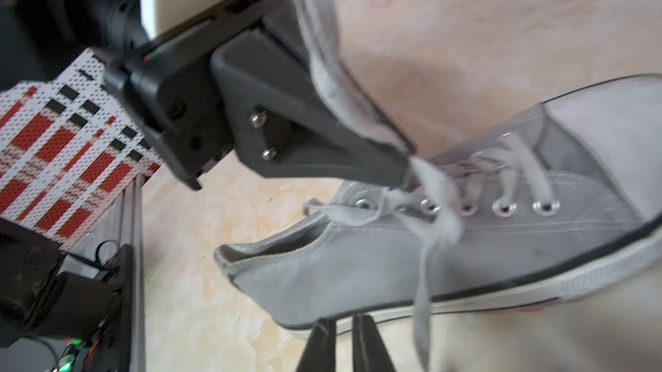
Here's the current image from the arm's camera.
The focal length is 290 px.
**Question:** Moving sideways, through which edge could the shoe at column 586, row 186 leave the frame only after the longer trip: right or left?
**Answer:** left

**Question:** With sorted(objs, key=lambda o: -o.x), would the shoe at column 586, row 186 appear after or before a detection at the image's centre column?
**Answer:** before

